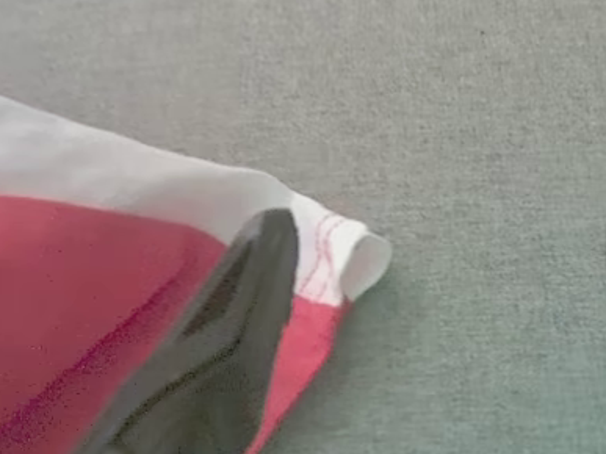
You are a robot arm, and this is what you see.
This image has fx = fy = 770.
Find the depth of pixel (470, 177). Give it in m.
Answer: Roughly 0.201 metres
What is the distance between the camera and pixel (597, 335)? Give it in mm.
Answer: Roughly 171 millimetres
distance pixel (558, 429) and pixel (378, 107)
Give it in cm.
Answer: Roughly 10.4 centimetres
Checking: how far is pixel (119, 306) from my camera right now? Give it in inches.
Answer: Roughly 6.4 inches
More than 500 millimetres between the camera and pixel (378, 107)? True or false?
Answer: False
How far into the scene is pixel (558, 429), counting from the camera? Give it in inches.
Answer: Roughly 6.4 inches
